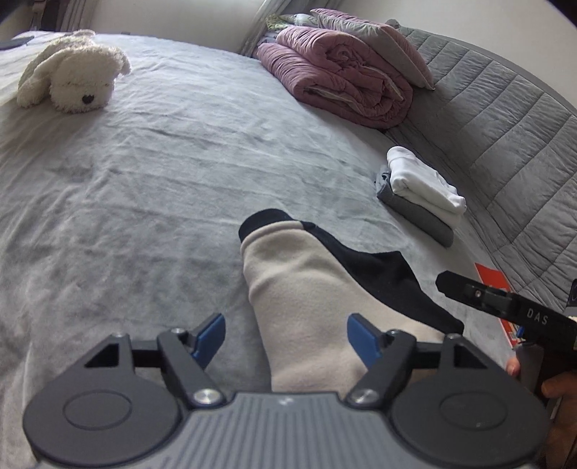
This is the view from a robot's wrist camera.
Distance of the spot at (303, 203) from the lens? 361 millimeters
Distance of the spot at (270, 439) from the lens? 47 millimeters
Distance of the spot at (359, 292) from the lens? 200 millimeters
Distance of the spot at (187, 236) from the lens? 237 millimeters
